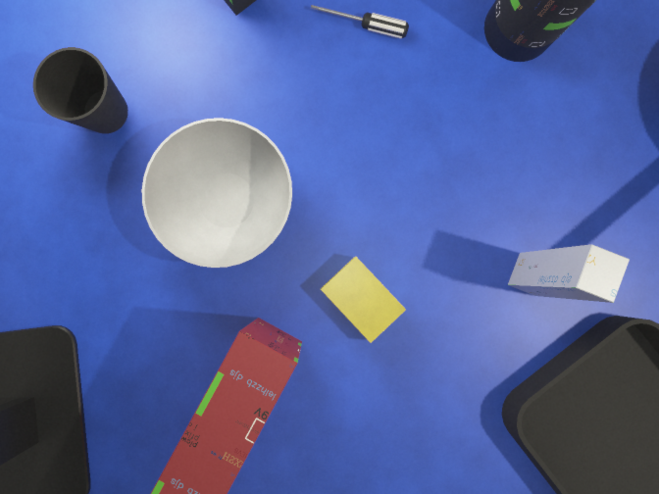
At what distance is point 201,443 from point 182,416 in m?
0.171

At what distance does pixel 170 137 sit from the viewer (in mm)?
574

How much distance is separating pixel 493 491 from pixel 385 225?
0.347 m

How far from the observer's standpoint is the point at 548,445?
0.630 m

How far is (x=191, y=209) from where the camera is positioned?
2.068 feet

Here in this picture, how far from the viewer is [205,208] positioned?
2.079ft

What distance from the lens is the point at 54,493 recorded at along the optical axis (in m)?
0.603

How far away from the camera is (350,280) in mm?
604

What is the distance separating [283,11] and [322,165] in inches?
8.09

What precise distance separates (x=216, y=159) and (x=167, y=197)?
77 millimetres

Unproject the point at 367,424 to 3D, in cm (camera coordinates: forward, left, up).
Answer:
(62.8, -4.6, -21.7)

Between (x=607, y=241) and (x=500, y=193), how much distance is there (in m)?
0.144

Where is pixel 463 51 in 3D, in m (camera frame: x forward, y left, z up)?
(0.658, -0.169, 0.249)

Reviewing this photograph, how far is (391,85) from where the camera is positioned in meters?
0.653

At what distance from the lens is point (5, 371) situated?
0.609 metres

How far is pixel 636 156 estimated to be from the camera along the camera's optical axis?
2.153 ft

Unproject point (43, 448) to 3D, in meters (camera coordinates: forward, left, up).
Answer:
(0.606, 0.345, -0.243)
